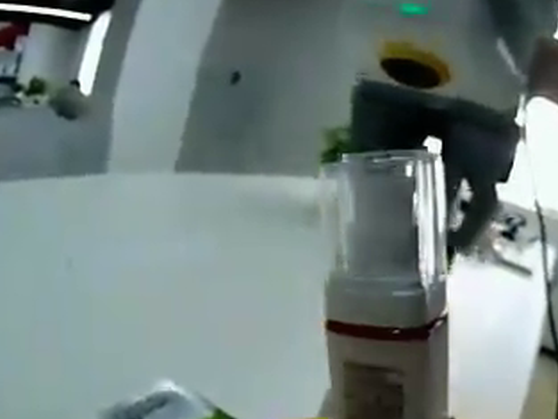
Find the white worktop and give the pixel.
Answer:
(40, 336)

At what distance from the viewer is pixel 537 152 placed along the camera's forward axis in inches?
73.67

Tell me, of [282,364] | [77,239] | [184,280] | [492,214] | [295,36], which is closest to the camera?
[492,214]

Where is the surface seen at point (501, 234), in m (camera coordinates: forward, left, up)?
(1.209, -0.806, -0.078)

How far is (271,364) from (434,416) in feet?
1.044

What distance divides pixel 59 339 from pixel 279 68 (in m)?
2.901

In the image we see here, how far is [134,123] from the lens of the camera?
2.610 m

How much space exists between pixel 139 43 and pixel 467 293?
256.0 cm

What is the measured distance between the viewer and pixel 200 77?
3378mm

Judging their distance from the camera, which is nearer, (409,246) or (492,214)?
(409,246)

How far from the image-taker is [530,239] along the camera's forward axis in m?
1.337

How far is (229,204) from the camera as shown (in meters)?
0.998

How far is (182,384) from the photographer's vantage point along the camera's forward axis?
1.059ft

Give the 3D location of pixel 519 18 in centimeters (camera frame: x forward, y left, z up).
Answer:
(9.1, -7.0, 6.4)

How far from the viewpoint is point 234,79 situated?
10.539ft

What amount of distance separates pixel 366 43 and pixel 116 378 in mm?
337

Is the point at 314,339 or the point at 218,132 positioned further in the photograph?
the point at 218,132

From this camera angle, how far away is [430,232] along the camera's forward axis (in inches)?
2.93

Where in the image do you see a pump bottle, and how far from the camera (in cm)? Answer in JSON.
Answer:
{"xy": [384, 353], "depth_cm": 7.7}
